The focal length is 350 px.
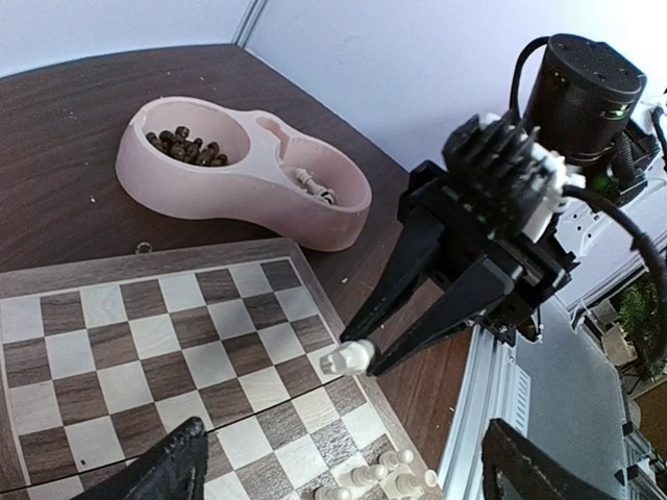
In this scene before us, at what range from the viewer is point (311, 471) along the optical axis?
0.684ft

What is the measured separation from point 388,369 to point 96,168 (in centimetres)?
33.4

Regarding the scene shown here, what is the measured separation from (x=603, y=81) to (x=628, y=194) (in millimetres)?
111

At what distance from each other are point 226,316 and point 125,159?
0.188 m

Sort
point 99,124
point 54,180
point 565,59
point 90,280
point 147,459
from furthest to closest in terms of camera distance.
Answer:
point 99,124, point 54,180, point 90,280, point 565,59, point 147,459

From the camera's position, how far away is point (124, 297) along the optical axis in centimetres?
21.4

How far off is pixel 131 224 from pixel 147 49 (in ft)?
1.386

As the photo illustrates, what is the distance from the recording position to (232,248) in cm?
29.6

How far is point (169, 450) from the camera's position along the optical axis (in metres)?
0.072

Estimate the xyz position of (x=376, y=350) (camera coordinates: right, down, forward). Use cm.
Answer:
(1.7, 4.5, 17.1)

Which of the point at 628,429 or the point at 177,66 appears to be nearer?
the point at 177,66

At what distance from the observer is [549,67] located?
14.1 centimetres

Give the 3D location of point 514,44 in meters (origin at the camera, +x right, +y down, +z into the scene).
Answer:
(0.313, -0.394, 0.505)

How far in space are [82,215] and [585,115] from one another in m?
0.375

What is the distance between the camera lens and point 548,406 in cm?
43.4

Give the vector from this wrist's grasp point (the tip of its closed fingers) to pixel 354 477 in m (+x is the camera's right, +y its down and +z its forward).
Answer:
(0.008, 0.102, 0.125)

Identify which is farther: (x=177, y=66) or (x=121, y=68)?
(x=177, y=66)

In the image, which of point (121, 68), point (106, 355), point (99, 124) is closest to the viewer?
point (106, 355)

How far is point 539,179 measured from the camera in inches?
3.75

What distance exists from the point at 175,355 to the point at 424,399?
0.244 meters

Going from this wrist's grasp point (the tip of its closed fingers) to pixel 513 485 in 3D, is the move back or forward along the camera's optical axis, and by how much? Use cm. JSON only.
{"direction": "back", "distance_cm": 2.1}

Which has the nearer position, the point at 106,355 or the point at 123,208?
the point at 106,355

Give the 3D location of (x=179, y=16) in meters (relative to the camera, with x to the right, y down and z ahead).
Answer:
(-0.310, -0.465, 0.507)

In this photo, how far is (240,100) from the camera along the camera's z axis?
1.673ft

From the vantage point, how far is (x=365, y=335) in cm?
17.7

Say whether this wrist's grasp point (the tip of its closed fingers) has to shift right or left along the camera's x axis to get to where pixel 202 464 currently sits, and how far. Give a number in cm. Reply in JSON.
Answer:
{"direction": "left", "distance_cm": 4.3}

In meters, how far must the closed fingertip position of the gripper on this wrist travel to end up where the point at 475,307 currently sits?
0.091
